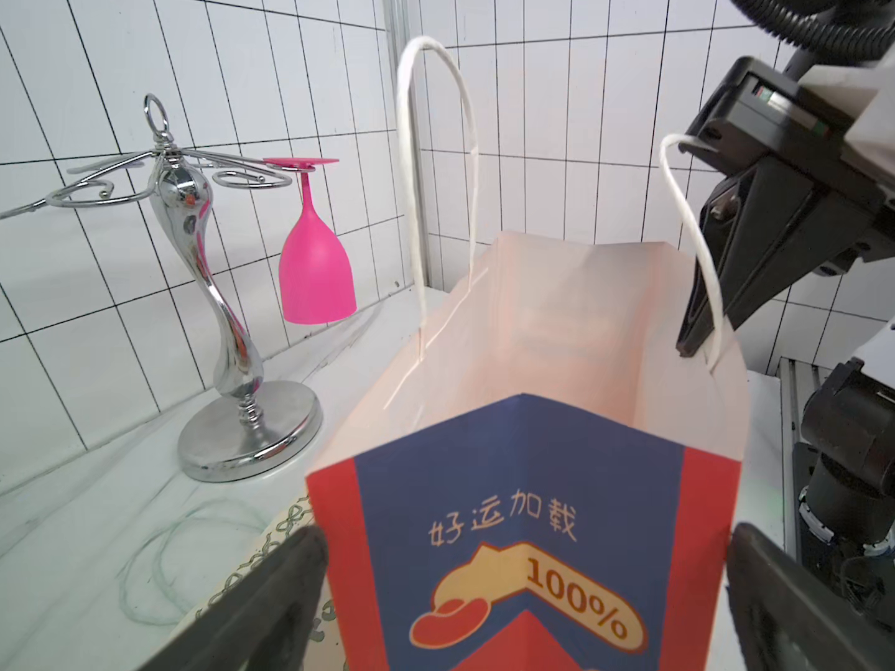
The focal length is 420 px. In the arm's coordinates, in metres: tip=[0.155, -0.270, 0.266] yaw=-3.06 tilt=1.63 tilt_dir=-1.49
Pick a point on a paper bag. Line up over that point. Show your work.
Paper bag: at (469, 586)
Where the gripper would land: below the picture
Gap right in the picture ≈ -0.009 m
Gap up in the picture ≈ 0.000 m
Picture right, in the arm's axes = (cos(yaw), sin(yaw)) = (cos(-3.06), sin(-3.06)) = (-0.997, -0.082)
Picture up, in the arm's axes = (-sin(yaw), cos(yaw)) = (0.082, -0.997)
Move = gap right · picture right + gap up · picture up = -0.009 · (-0.997, -0.082) + 0.000 · (0.082, -0.997) = (0.009, 0.001) m
Goal = tip + move = (0.155, -0.270) + (0.009, 0.001) = (0.164, -0.269) m
Distance to move = √(0.009² + 0.001²) = 0.009 m
Already lined up (within 0.02 m)? 0.009 < 0.02, so yes
